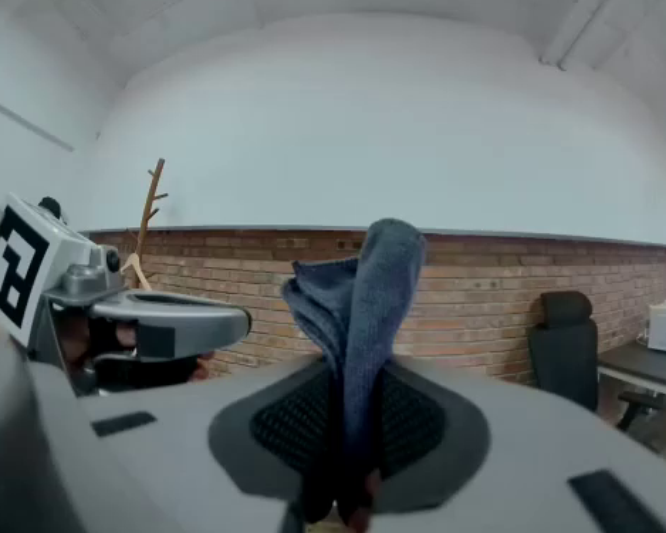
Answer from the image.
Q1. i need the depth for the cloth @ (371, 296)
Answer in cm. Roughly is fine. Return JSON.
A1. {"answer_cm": 10}

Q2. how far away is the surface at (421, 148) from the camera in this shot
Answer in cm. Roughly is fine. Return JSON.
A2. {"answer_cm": 80}

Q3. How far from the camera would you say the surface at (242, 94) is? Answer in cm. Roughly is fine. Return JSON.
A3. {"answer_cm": 98}

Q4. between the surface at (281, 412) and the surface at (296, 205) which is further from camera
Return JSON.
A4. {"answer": "surface at (296, 205)"}

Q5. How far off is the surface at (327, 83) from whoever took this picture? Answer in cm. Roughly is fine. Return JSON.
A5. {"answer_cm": 90}

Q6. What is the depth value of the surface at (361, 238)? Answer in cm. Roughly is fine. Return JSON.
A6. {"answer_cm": 96}

